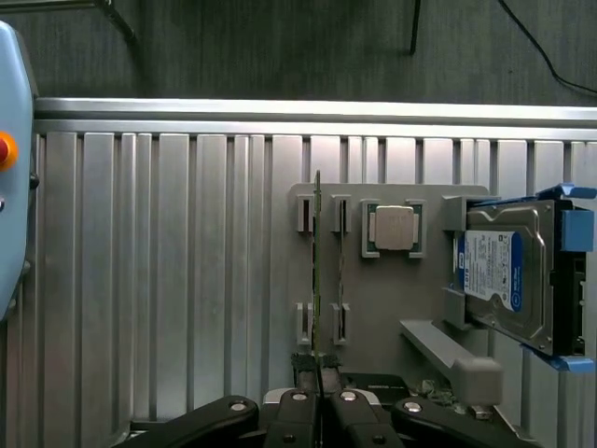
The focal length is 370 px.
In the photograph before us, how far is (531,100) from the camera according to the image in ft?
4.125

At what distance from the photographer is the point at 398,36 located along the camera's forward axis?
1.243 metres

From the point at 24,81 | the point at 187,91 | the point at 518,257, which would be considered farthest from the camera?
the point at 187,91

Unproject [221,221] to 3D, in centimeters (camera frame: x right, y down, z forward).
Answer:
(-8.0, -0.7, 38.5)

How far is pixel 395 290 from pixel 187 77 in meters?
1.113

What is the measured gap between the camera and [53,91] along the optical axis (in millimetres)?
1211

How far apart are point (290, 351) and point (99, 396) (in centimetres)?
20.9

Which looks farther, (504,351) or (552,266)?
(504,351)

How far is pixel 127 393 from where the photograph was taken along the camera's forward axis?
386 mm

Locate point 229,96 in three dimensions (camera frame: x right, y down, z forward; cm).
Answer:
(-22.9, -43.8, 121.9)

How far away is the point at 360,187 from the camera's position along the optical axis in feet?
1.250

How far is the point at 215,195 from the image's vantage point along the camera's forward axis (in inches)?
15.18

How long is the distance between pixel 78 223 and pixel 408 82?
3.795 ft

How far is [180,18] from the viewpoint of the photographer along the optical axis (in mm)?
1220

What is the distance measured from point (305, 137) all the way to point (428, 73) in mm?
1053

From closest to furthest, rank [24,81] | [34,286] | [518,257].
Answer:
[518,257] → [24,81] → [34,286]

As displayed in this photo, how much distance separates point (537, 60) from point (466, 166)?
3.963 ft

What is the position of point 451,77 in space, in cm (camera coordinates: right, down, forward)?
(52.4, -51.4, 124.7)

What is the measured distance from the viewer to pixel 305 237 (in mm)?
382

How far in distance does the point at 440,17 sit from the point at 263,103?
117.2cm

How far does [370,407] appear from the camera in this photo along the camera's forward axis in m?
0.102

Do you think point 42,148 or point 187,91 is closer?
point 42,148
